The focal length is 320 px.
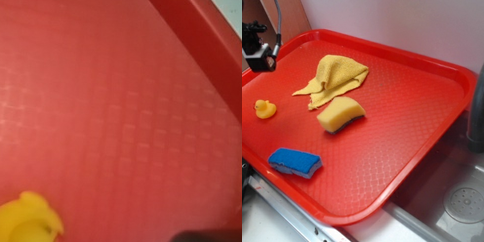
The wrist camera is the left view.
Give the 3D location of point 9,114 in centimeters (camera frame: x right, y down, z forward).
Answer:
(-5.1, -0.4, 14.6)

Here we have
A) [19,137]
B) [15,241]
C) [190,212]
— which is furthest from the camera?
[190,212]

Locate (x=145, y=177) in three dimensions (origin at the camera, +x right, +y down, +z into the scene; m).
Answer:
(0.013, 0.028, 0.165)

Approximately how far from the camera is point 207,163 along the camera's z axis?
0.18 meters

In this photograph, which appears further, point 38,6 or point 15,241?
point 38,6

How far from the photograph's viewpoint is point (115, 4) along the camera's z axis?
0.17m

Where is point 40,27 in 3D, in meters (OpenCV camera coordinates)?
(-0.039, -0.047, 0.158)

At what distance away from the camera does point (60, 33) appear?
0.529ft

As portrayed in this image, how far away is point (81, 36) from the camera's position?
0.540 ft

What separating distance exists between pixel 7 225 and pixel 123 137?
71 millimetres

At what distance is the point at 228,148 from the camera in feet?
0.60

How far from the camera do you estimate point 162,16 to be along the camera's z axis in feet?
0.59

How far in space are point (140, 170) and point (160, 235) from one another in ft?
0.11

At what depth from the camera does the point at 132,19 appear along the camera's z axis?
0.17 m

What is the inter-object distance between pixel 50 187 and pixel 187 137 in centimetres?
7.5

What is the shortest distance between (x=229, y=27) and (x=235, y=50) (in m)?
0.01

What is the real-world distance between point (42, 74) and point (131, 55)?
0.05 m

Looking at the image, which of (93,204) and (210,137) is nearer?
(93,204)

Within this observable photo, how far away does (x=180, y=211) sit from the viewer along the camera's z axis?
16.9 cm

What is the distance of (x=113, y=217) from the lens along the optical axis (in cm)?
15.7

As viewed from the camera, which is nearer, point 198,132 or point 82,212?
point 82,212

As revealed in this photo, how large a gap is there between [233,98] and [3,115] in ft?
0.39

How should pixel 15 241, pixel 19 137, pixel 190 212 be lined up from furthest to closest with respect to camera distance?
pixel 190 212
pixel 19 137
pixel 15 241
